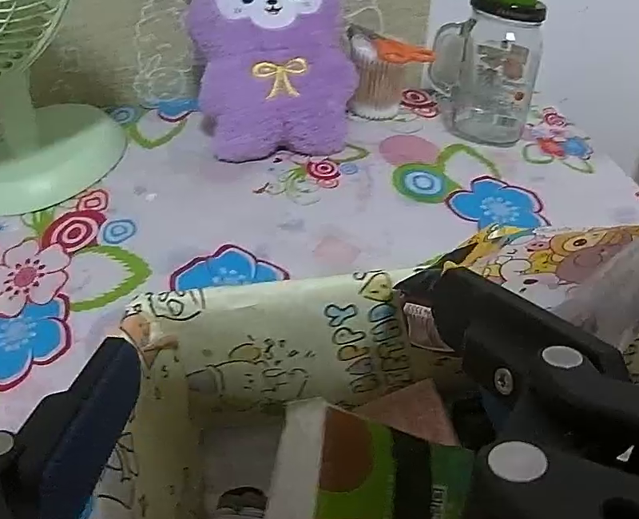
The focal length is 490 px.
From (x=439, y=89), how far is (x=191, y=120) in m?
0.253

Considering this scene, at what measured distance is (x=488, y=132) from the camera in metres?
0.432

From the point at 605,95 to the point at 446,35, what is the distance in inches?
13.37

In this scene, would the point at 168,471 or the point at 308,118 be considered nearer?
the point at 168,471

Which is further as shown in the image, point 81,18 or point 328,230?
point 81,18

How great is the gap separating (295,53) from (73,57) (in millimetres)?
256

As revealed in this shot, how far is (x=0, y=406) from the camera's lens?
225 millimetres

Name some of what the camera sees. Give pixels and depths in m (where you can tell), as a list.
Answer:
- floral table (503, 204): 0.375 m
- cartoon-print tissue pack (566, 269): 0.108 m
- glass jar (495, 76)
- paper-covered storage box (271, 340): 0.178 m
- purple plush toy (271, 53): 0.369 m

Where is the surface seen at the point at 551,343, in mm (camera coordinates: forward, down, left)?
(79, 15, -40)

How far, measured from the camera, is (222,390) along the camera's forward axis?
0.642ft

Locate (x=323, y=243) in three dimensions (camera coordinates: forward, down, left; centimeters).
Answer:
(33.8, -1.1, -0.3)

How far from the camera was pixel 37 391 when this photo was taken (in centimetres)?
23.6

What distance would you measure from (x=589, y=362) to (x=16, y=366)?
28.8cm

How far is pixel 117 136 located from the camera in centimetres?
41.9

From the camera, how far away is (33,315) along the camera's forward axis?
275 millimetres

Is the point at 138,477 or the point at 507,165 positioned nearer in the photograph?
the point at 138,477

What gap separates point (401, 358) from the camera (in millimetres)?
200

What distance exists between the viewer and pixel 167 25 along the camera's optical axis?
0.445 m
